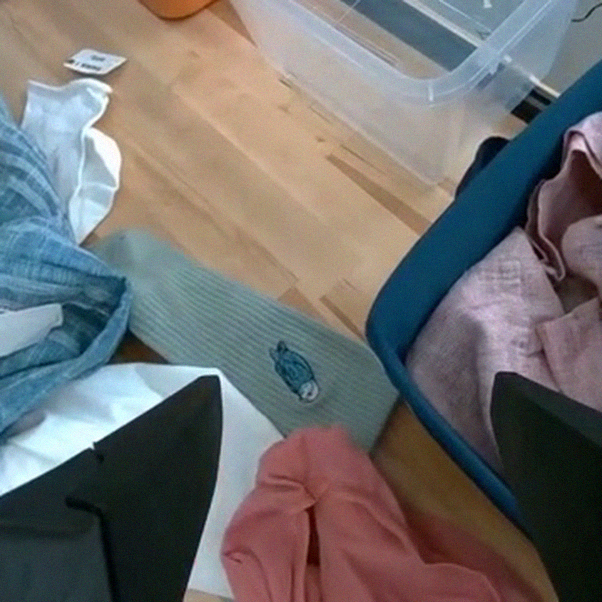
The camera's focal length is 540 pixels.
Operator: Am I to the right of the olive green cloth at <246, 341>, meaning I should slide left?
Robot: Yes.
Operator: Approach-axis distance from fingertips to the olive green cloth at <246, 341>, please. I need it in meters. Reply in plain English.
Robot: Looks like 0.254 meters.
